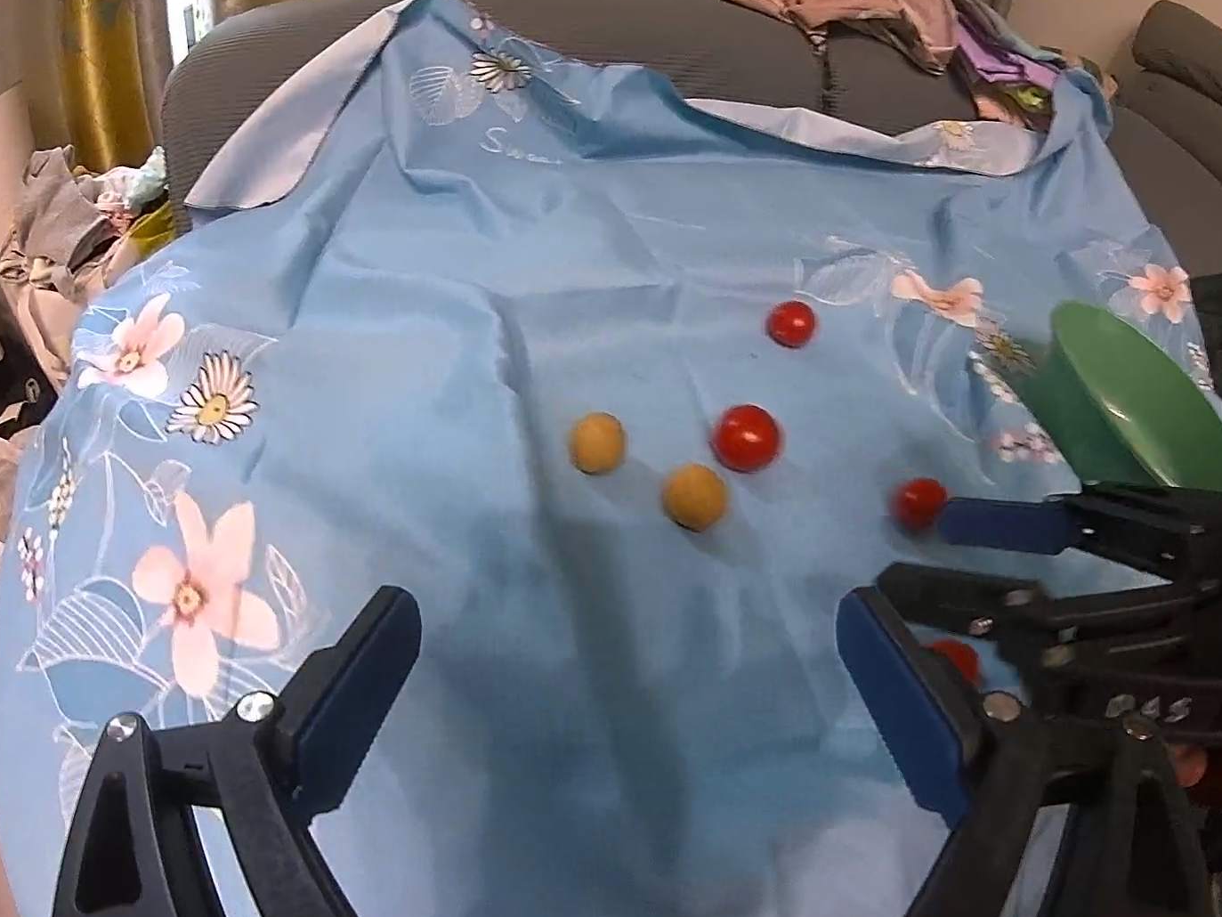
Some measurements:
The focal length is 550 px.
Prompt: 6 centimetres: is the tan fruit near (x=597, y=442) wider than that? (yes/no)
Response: No

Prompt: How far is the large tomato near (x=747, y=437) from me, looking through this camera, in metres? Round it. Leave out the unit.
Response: 0.24

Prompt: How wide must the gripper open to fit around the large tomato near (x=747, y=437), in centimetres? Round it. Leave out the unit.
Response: 3

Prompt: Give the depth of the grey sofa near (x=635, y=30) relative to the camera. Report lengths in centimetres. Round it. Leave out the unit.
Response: 45

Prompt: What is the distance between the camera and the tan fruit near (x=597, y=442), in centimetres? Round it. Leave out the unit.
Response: 23

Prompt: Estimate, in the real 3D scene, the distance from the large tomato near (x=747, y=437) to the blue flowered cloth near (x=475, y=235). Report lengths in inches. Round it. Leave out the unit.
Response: 9

